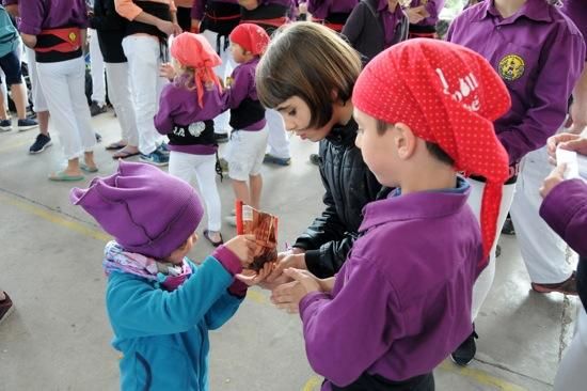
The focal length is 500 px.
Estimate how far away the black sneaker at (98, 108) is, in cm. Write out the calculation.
Edges: (90, 108), (106, 108)
Physical span across the line of sight ≈ 21.9 cm
Apparent span = 106 − 90 = 16 px
Distance from the camera = focal length × physical span ÷ apparent span = 500 × 21.9 ÷ 16 = 684.4 cm
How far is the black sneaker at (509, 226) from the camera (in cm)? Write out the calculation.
Edges: (508, 215), (508, 234)
Physical span across the line of sight ≈ 15.3 cm
Apparent span = 234 − 215 = 19 px
Distance from the camera = focal length × physical span ÷ apparent span = 500 × 15.3 ÷ 19 = 402.6 cm
